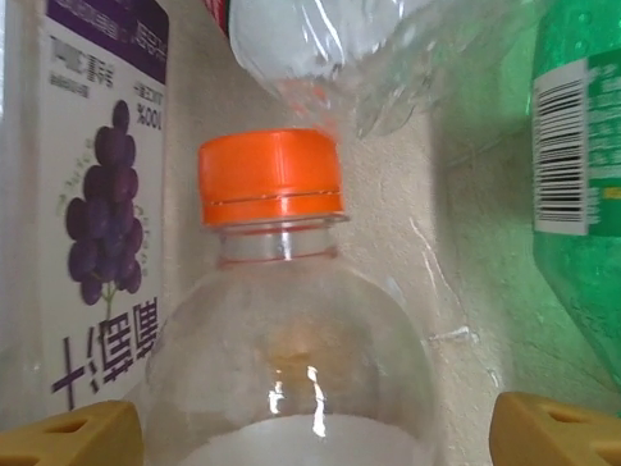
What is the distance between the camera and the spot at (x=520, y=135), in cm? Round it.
Approx. 13 centimetres.
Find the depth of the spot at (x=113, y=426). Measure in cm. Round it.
Approx. 8 centimetres.
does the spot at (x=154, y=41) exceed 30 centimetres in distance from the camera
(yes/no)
No.
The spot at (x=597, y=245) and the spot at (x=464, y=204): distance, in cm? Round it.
Approx. 5 centimetres.
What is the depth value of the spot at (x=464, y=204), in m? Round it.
Approx. 0.13 metres.
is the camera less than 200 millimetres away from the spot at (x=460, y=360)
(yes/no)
Yes.
